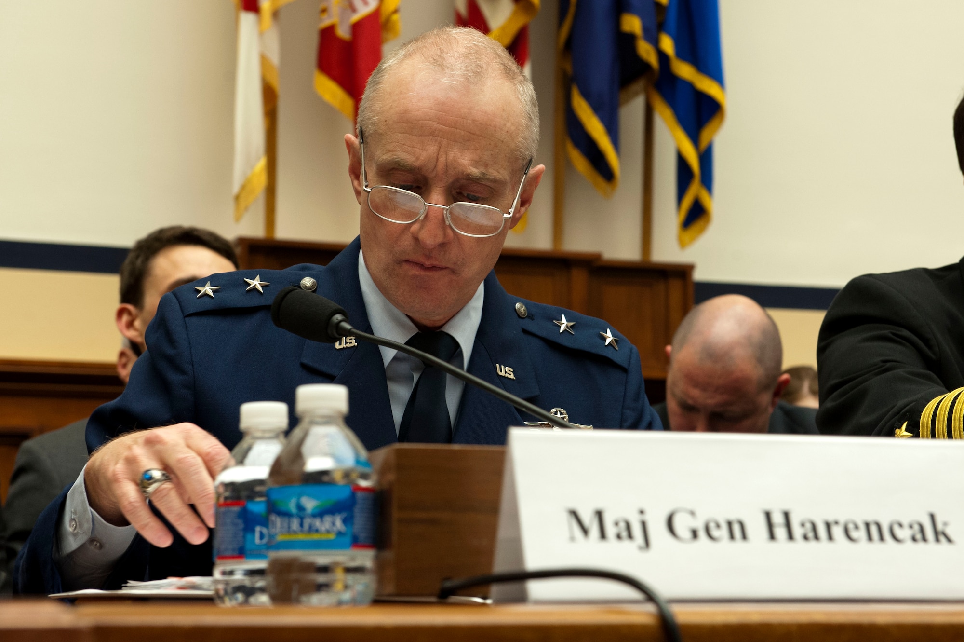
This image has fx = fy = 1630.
Query: What is the true length of the eyeglasses, not its size in pixels, in inches? Tell me briefly.
Result: Best guess, 5.4 inches.
Query: When you look at this picture and think about how far things are from the camera, which would you say is nearer, the black cable at (569, 573) or the paper on table? Answer in a sentence.
Result: The black cable is nearer.
Query: Compare the black microphone with the plastic water bottle at (321, 507): which one is closer to the camera? Tell me briefly.
Result: The plastic water bottle, it seems.
